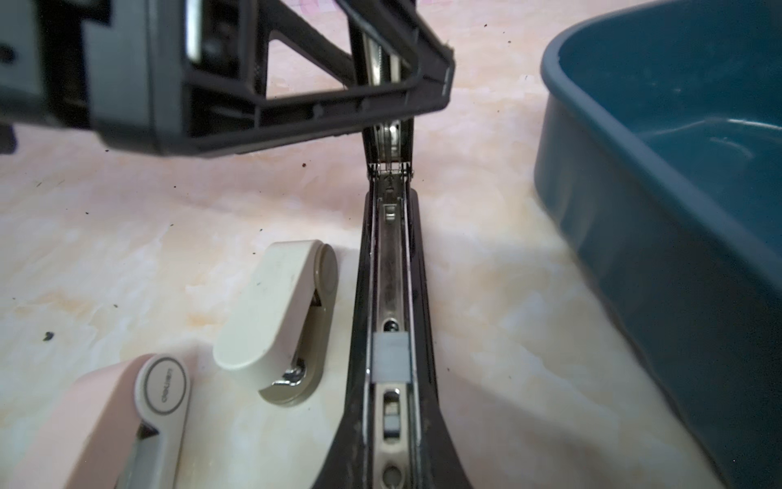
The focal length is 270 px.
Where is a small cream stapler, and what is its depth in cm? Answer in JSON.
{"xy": [273, 338], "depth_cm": 9.0}
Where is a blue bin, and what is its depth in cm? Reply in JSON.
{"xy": [658, 167], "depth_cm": 7.0}
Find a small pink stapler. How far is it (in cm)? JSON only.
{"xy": [107, 442], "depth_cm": 8.8}
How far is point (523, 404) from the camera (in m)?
0.10
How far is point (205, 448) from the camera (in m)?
0.11
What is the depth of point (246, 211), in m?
0.19
